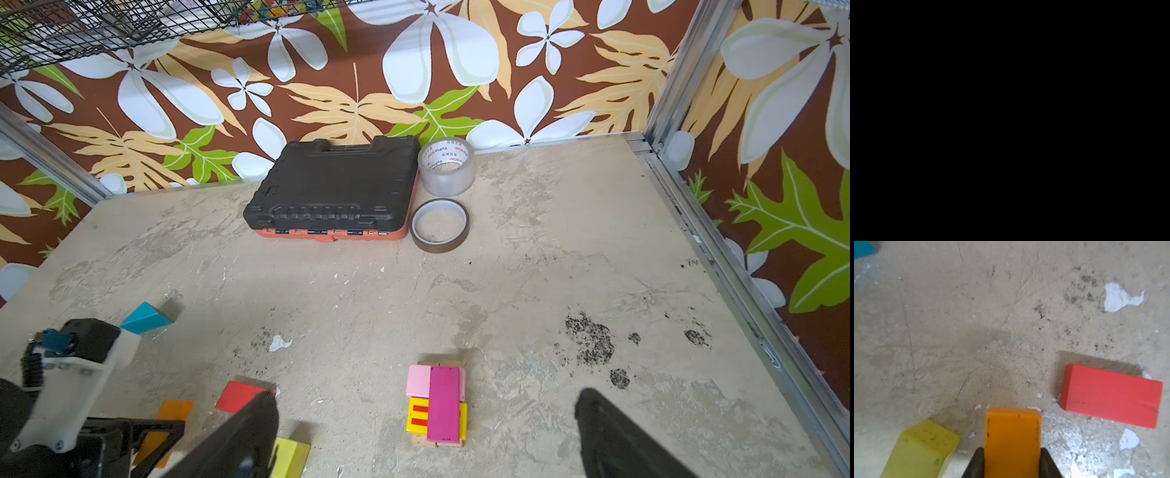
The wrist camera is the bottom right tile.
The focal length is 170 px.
Which of the two, the spot at (973, 245) or the orange block @ (1012, 431), is further from the camera?
The spot at (973, 245)
For the spot at (967, 437) and the spot at (992, 461), whose distance to the camera is larger?
The spot at (967, 437)
At what distance from the camera does the spot at (1072, 301) appear?
Around 12.7 cm
Calculate the distance from the orange block @ (1012, 431) to the spot at (973, 245).
Around 12.8 cm
